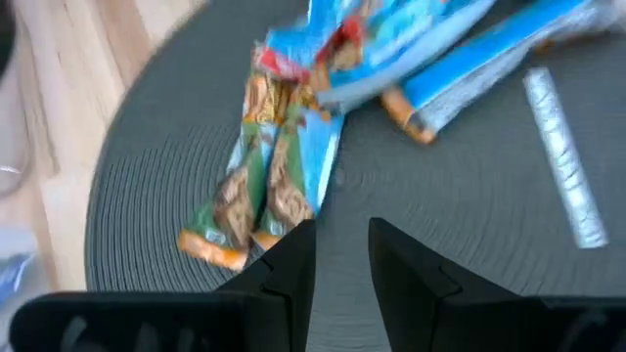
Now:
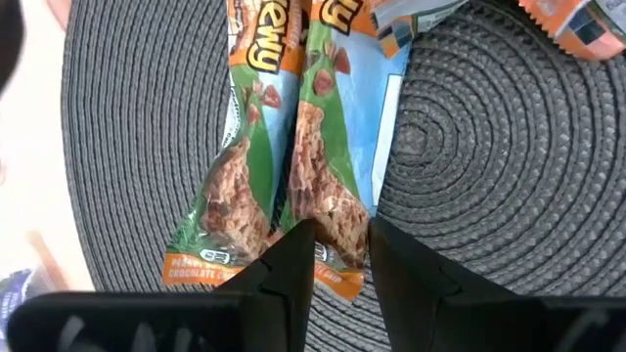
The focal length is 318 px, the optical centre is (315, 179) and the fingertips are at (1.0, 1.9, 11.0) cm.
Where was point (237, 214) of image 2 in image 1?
[236, 206]
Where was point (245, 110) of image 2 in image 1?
[249, 146]
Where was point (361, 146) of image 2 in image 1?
[309, 169]
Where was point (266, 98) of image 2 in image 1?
[263, 139]
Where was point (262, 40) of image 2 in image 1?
[265, 110]
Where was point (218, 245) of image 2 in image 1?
[220, 228]
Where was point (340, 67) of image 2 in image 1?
[301, 124]
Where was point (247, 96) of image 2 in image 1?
[252, 139]
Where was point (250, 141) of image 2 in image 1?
[251, 160]
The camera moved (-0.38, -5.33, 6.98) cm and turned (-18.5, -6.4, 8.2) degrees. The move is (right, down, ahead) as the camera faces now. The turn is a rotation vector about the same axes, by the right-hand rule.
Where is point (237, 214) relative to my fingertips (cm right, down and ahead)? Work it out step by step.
In image 1: (236, 206)
Lens distortion: small
Without the rotation = (236, 206) rotated by (18.5, 6.4, -8.2) degrees = (269, 111)
Parallax in y = 111 - 214 = -103 px
Pixels from centre = 111 - 179 = -68 px
Depth = (focal length * move down - pixels from centre * move ahead) / parallax = (318 * (-5.33) - (-68) * 6.98) / (-103) = (-1694.94 - (-474.64)) / (-103) = -1220.3 / (-103) = 11.8 cm
Right of the camera = (x - centre x) * depth / focal length = (237 - 315) * 11.8 / 318 = -2.9 cm
Down from the camera = (y - centre y) * depth / focal length = (214 - 179) * 11.8 / 318 = 1.3 cm
Offset = (right, down, depth) - fingertips = (-2.9, 1.3, 11.8) - (1.0, 1.9, 11.0) = (-3.9, -0.6, 0.8) cm
Between the fingers? maybe
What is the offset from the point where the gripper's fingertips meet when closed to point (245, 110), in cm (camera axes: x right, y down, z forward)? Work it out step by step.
In image 1: (249, 146)
Lens distortion: small
Without the rotation = (249, 146) rotated by (18.5, 6.4, -8.2) degrees = (269, 45)
Parallax in y = 45 - 110 = -65 px
Pixels from centre = 45 - 179 = -134 px
Depth = (focal length * move down - pixels from centre * move ahead) / parallax = (318 * (-5.33) - (-134) * 6.98) / (-65) = (-1694.94 - (-935.32)) / (-65) = -759.62 / (-65) = 11.7 cm
Right of the camera = (x - centre x) * depth / focal length = (245 - 315) * 11.7 / 318 = -2.6 cm
Down from the camera = (y - centre y) * depth / focal length = (110 - 179) * 11.7 / 318 = -2.5 cm
Offset = (right, down, depth) - fingertips = (-2.6, -2.5, 11.7) - (1.0, 1.9, 11.0) = (-3.6, -4.4, 0.7) cm
Between the fingers? no
